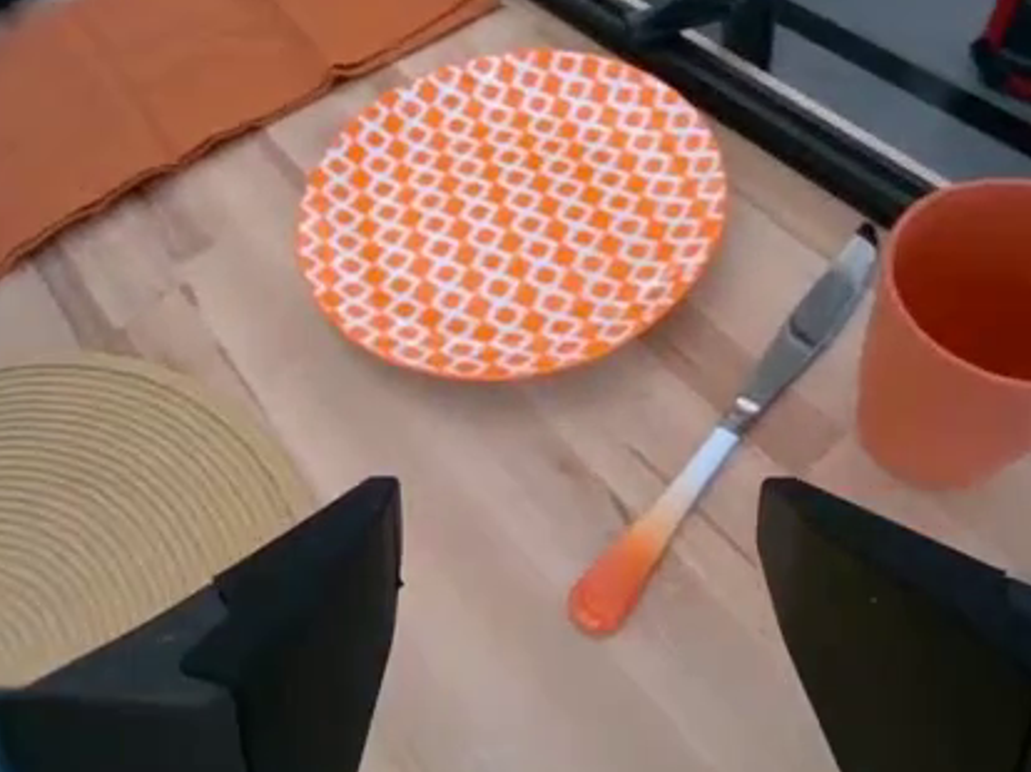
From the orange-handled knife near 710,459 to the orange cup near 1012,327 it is 11.9 cm.
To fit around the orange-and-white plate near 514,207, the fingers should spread 21.1 cm.
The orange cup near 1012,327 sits 28.8 cm from the camera.
